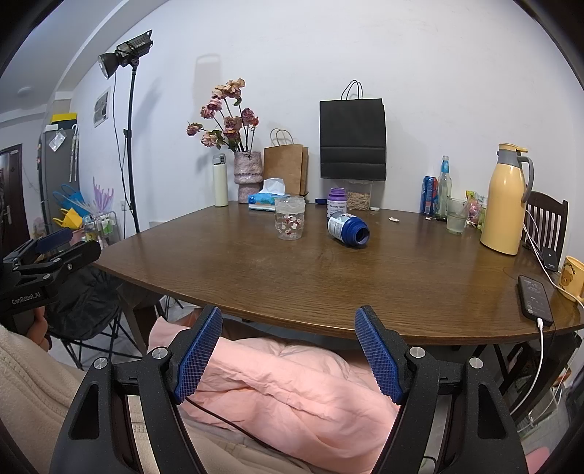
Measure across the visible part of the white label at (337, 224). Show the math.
Actual span ≈ 5.5 cm
Edges: (332, 235), (343, 213)
Span in the image = √((343 - 332)² + (235 - 213)²) = 25 px
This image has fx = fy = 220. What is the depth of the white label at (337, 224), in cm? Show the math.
Depth = focal length · actual span / span in the image = 220 · 5.5 / 25 = 48.4 cm
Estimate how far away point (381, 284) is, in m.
0.319
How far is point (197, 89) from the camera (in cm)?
96.1
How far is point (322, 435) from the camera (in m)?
0.161
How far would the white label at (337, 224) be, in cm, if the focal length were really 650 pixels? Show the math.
Depth = focal length · actual span / span in the image = 650 · 5.5 / 25 = 143.0 cm
